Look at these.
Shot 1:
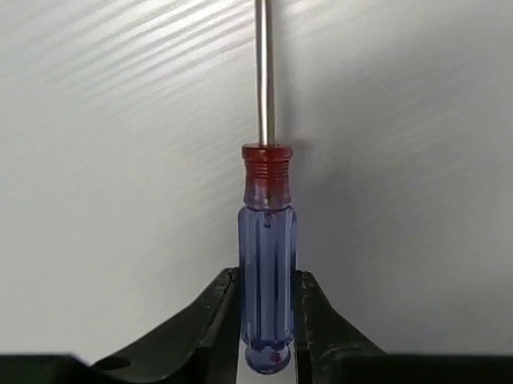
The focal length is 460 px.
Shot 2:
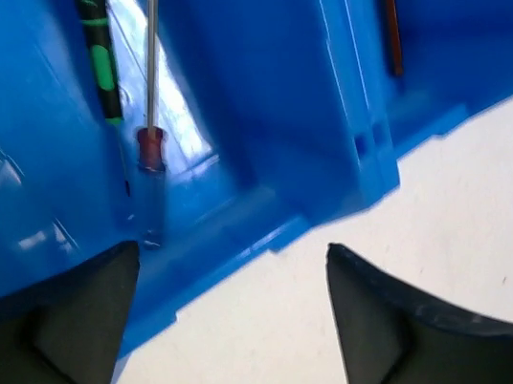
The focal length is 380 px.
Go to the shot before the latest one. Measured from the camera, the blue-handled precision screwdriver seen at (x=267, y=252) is 13.3 centimetres away.
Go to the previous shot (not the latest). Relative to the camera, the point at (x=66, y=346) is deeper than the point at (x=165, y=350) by 9.7 centimetres.
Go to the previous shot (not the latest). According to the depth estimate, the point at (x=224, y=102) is 14.4 centimetres from the camera.
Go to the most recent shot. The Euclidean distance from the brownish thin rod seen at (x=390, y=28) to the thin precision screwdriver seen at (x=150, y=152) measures 20.5 centimetres.
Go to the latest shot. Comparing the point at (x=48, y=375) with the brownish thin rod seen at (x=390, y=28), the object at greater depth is the brownish thin rod seen at (x=390, y=28).
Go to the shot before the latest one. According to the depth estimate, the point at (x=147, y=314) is 17.0 centimetres from the camera.
